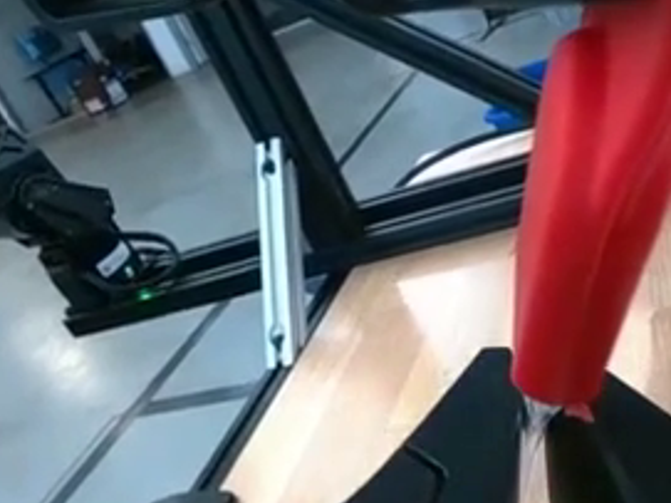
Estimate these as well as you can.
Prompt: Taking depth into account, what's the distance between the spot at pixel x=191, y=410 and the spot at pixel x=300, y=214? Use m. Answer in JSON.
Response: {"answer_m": 1.948}

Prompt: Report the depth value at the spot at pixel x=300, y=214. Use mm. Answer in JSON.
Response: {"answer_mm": 559}

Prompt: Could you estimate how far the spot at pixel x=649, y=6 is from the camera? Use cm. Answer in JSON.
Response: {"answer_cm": 6.2}

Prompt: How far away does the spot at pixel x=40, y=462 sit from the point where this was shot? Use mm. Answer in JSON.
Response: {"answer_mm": 2553}

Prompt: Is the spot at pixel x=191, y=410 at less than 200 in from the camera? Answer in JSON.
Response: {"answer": true}

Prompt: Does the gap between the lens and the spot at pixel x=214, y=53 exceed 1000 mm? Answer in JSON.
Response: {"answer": false}

